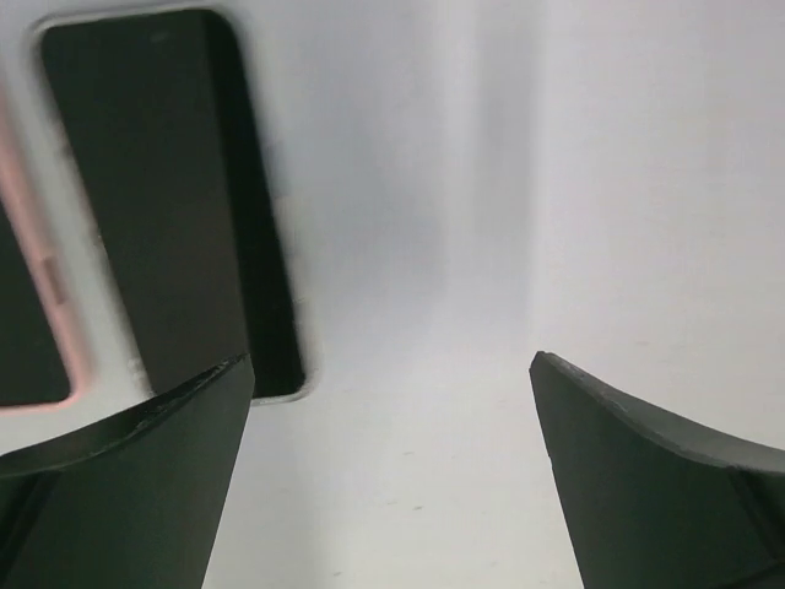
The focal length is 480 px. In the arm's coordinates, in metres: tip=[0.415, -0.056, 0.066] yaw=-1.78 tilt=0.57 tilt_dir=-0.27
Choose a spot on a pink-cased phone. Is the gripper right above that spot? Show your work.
Pink-cased phone: at (25, 333)
Going straight down, the gripper lands at: (388, 303)
Offset right in the picture ≈ -0.141 m
Offset up in the picture ≈ -0.004 m
Picture right, in the arm's axes = (cos(yaw), sin(yaw)) = (cos(-1.78), sin(-1.78)) = (-0.208, -0.978)
Picture up, in the arm's axes = (-sin(yaw), cos(yaw)) = (0.978, -0.208)
Move = offset right × picture right + offset up × picture up = -0.141 × (-0.208, -0.978) + (-0.004) × (0.978, -0.208) = (0.025, 0.139) m
Target = tip + move = (0.415, -0.056) + (0.025, 0.139) = (0.440, 0.083) m
Distance to move = √(0.025² + 0.139²) = 0.141 m
Lined up (within 0.02 m)? 0.141 ≥ 0.02, so no
